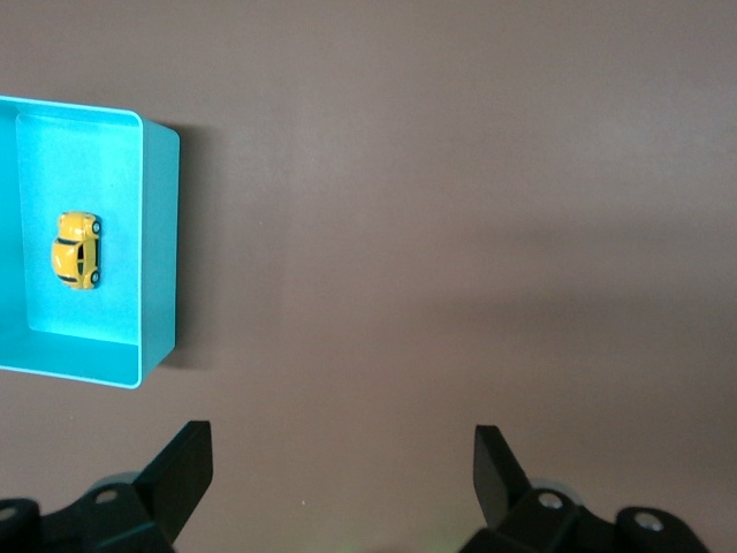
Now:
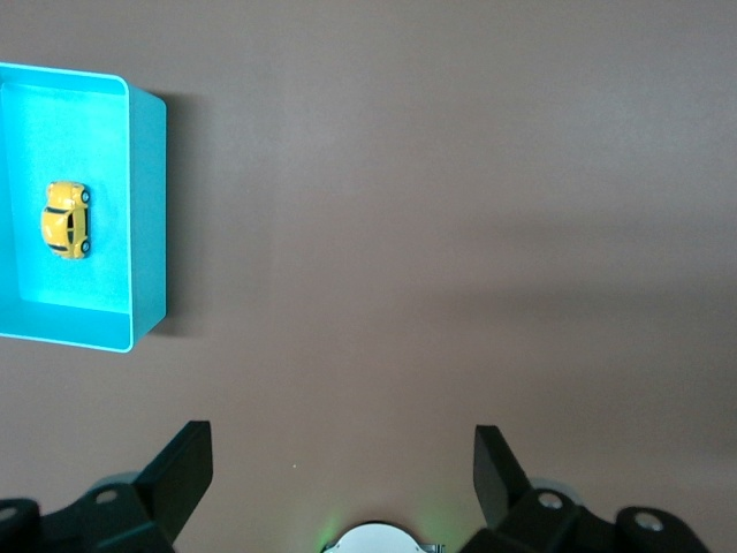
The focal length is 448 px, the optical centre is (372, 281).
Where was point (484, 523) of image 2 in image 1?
on the gripper
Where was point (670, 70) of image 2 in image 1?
[692, 103]
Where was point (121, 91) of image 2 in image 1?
[135, 123]
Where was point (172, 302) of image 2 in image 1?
[181, 334]
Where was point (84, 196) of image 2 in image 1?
[95, 227]
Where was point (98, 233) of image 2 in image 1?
[108, 263]
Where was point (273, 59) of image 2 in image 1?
[288, 91]
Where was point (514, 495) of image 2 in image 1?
on the gripper
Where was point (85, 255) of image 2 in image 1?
[95, 285]
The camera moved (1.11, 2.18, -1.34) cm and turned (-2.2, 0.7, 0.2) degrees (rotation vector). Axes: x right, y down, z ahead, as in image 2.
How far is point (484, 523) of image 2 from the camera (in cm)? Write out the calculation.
Same point in image 1: it moves with the camera, so can't triangulate
Estimated depth ≈ 69.9 cm
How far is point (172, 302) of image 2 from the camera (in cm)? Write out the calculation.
Same point in image 1: (181, 334)
Lens distortion: small
Without the rotation = (181, 334) rotated by (2.2, -0.7, -0.2) degrees = (175, 318)
Disparity in y = 318 − 302 = 16 px
Pixels from centre = 318 − 281 = 37 px
Depth = (focal length × move down − pixels from centre × move ahead) / disparity = (448 × 2.18 − 37 × (-1.34)) / 16 = (976.64 − (-49.58)) / 16 = 1026.22 / 16 = 64.1 cm
